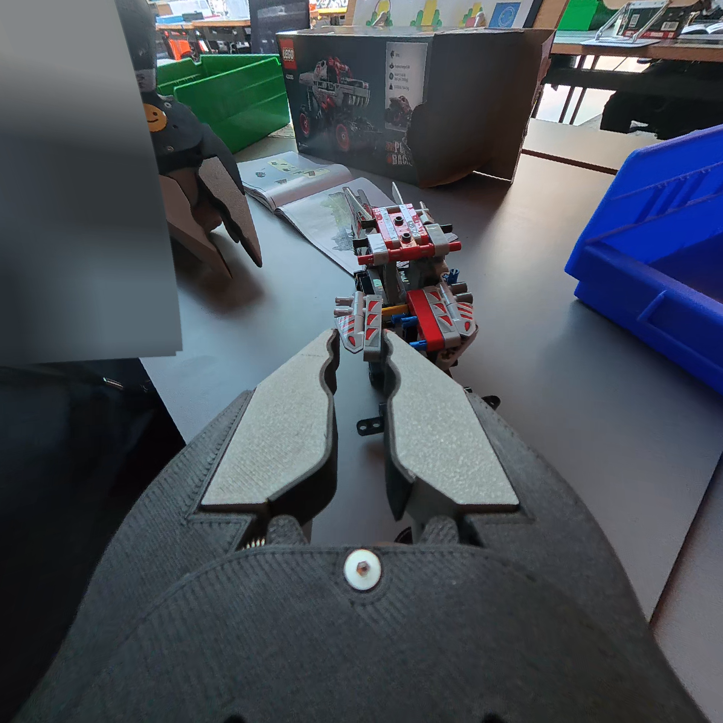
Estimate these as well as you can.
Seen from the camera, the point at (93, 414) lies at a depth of 24 centimetres.
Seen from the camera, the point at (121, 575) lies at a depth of 5 centimetres.
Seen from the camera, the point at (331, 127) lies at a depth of 45 centimetres.
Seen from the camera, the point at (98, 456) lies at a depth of 23 centimetres.
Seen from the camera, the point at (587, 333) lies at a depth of 23 centimetres.
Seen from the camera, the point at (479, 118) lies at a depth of 35 centimetres.
